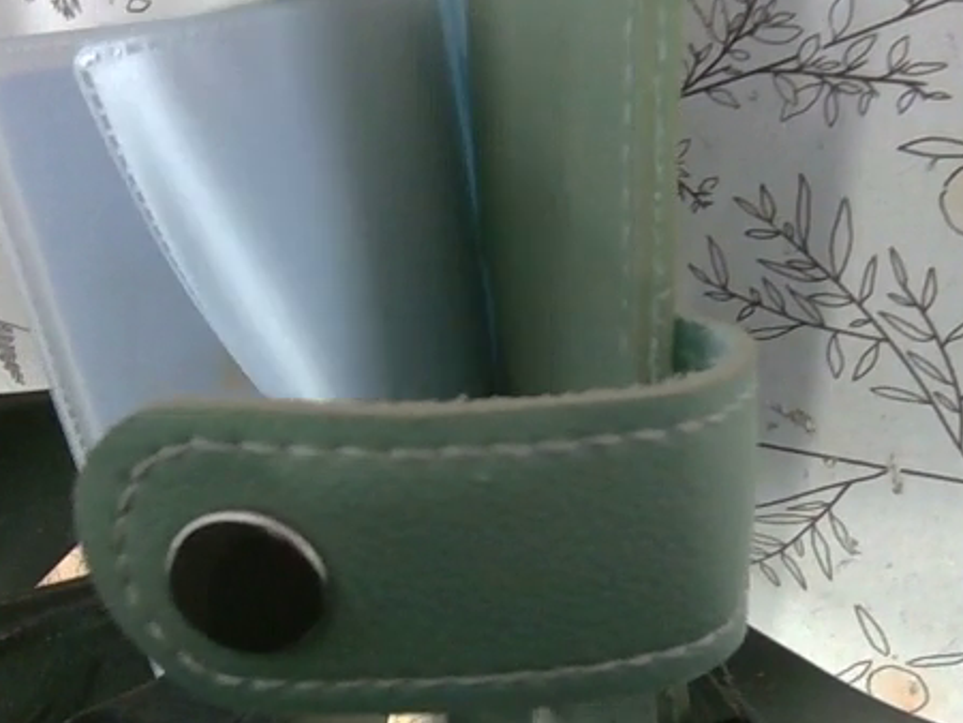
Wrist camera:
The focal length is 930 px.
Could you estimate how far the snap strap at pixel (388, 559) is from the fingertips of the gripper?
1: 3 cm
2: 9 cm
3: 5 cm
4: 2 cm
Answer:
2
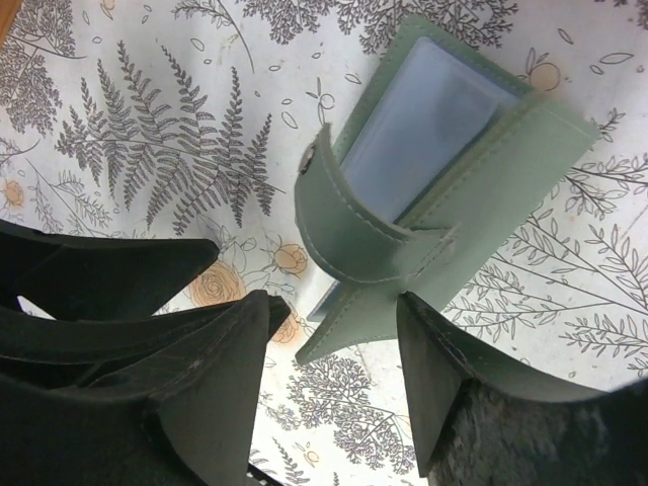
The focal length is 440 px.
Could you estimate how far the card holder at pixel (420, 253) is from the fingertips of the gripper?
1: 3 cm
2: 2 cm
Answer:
1
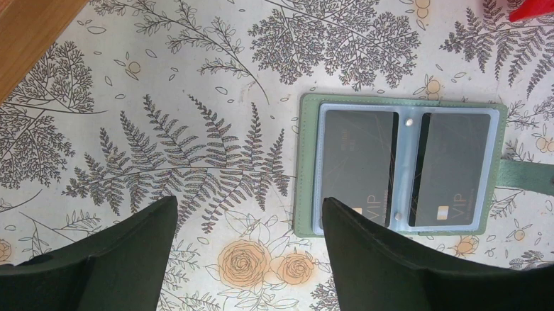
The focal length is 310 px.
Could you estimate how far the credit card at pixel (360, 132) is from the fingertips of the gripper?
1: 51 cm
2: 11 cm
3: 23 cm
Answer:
2
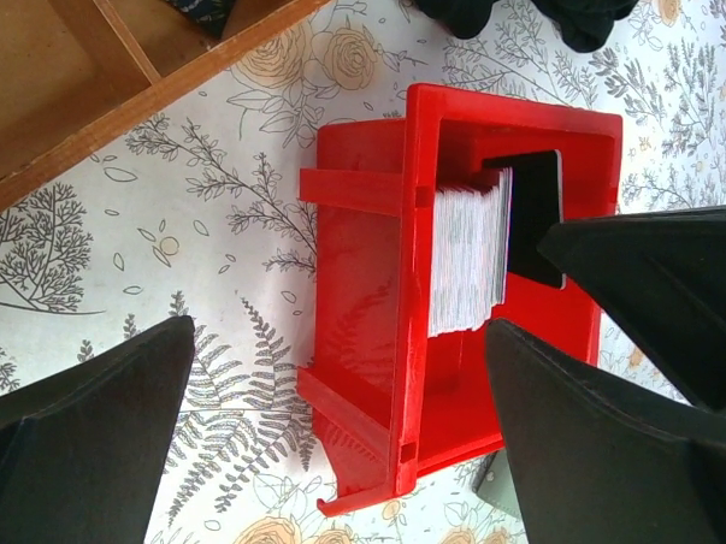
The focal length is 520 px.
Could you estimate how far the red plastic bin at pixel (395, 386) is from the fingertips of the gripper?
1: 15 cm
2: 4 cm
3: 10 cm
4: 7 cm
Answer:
2
